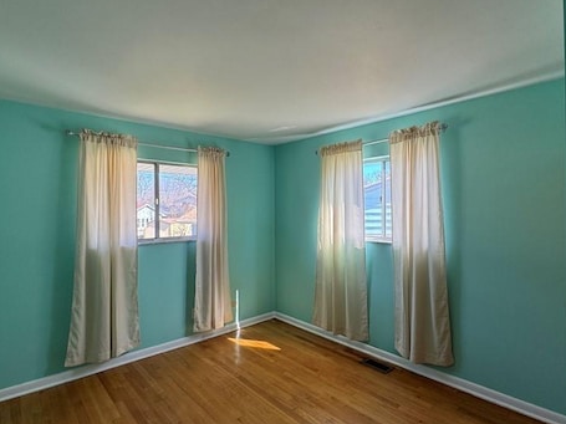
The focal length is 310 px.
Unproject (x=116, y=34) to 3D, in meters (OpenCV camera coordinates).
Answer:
(-0.79, -0.86, 1.60)

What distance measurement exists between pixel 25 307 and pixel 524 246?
12.7ft

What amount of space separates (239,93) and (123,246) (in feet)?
5.94

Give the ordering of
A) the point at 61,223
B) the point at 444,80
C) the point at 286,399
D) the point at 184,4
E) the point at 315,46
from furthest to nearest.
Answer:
the point at 61,223 → the point at 286,399 → the point at 444,80 → the point at 315,46 → the point at 184,4

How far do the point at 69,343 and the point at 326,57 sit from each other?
120 inches

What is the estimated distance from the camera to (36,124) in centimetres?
280

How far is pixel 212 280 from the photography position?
3579 mm

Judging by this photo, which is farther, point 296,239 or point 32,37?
point 296,239

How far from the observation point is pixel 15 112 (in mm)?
2727

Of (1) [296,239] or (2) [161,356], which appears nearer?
(2) [161,356]

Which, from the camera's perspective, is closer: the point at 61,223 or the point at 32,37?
the point at 32,37

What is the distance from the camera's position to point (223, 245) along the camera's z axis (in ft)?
12.0

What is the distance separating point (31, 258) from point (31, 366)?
2.87 ft

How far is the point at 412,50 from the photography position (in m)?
1.62

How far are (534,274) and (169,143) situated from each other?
11.4 feet

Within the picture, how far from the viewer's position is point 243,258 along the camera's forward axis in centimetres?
403

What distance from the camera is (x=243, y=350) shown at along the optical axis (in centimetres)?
338

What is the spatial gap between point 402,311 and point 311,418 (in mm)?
1137

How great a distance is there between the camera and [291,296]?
13.4ft

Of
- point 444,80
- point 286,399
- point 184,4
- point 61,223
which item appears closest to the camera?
point 184,4

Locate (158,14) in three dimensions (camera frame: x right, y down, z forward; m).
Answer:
(-0.53, -0.86, 1.42)

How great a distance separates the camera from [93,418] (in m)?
2.38

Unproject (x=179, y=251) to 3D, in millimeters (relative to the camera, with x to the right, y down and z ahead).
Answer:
(-1082, 429, 3551)
